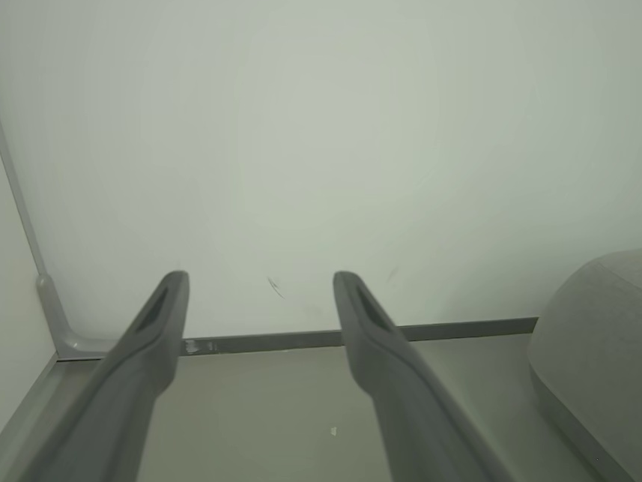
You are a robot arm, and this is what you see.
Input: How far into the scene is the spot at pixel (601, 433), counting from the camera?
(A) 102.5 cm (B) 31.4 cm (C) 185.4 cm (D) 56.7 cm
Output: (D)
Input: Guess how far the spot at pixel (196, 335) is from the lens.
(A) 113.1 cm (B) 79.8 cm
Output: (B)
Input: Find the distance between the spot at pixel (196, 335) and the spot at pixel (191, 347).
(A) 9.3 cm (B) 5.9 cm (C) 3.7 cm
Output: (C)
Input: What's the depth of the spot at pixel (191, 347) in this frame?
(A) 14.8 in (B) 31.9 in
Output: (B)
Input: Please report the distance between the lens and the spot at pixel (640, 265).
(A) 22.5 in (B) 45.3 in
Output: (A)
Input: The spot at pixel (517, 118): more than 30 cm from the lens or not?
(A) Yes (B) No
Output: (A)
